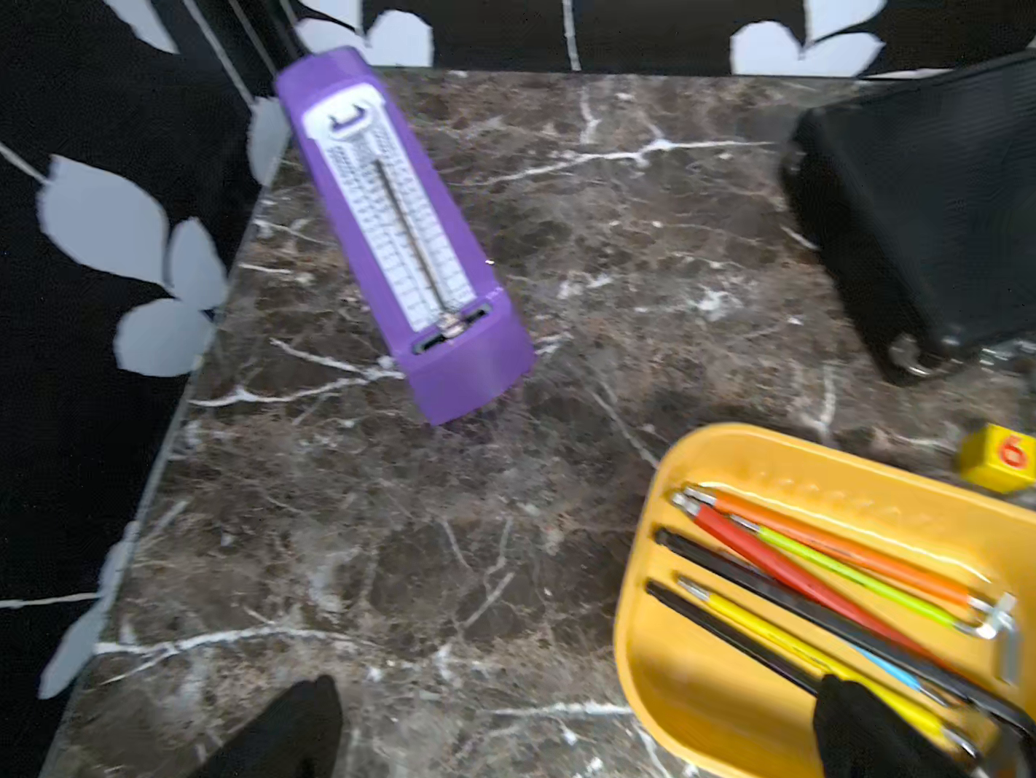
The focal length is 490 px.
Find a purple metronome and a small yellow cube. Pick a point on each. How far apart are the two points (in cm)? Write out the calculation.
Purple metronome: pixel (436, 296), depth ≈ 28.4 cm
Small yellow cube: pixel (999, 453), depth ≈ 30.3 cm
Difference in the image plane ≈ 35.5 cm
Depth difference = 30.3 - 28.4 = 1.9 cm
Distance = √(difference in the image plane² + depth difference²) = √(35.5² + 1.9²) = 35.6 cm
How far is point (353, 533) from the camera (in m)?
0.332
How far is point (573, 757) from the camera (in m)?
0.281
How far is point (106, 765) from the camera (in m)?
0.289
